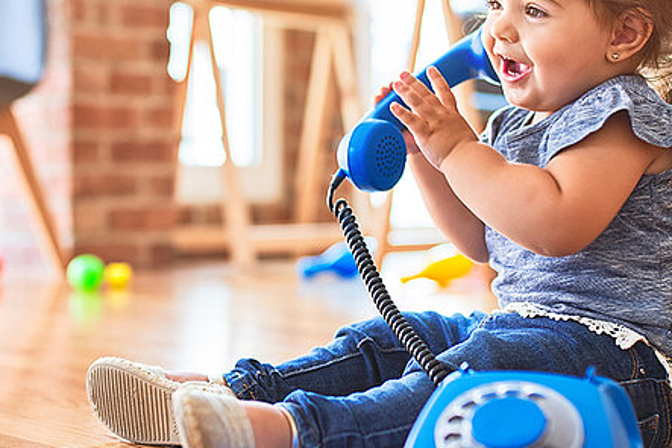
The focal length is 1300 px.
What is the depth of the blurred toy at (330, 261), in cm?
285.4
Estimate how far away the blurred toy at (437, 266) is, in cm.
257.0
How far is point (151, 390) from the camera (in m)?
1.058
